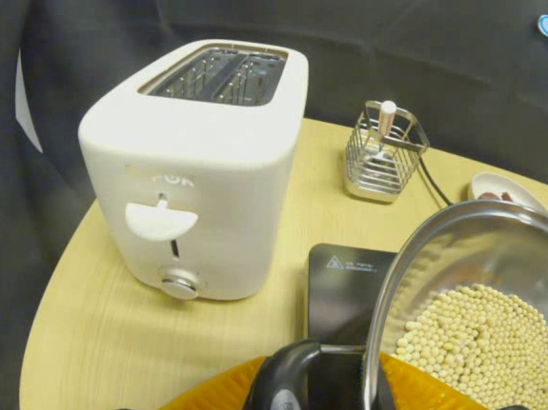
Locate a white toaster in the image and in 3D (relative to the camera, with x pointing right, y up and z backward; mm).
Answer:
[193,167], at (-41, 21, -150)

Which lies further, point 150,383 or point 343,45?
point 343,45

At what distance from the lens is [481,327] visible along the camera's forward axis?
18.1 cm

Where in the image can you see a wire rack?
[383, 153]

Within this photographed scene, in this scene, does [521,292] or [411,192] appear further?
[411,192]

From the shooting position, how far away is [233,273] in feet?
0.73

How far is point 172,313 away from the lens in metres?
0.25

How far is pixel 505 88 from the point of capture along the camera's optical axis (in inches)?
17.22

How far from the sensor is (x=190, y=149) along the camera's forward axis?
0.15 meters

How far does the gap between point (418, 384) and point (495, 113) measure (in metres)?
0.64

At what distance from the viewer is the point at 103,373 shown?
7.79 inches

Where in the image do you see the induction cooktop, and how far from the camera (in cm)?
(347, 286), 22.4 cm

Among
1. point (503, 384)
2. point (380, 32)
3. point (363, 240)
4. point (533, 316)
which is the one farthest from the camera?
point (380, 32)

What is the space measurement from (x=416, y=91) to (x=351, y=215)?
0.33 m

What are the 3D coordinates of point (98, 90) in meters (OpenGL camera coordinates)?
(-0.366, 0.260, -0.506)

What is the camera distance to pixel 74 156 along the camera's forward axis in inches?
24.36

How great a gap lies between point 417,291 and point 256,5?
502 mm

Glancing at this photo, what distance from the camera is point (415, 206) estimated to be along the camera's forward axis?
0.39m

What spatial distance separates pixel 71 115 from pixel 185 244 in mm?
588

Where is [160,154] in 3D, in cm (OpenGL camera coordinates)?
(-5.9, 2.9, -14.9)
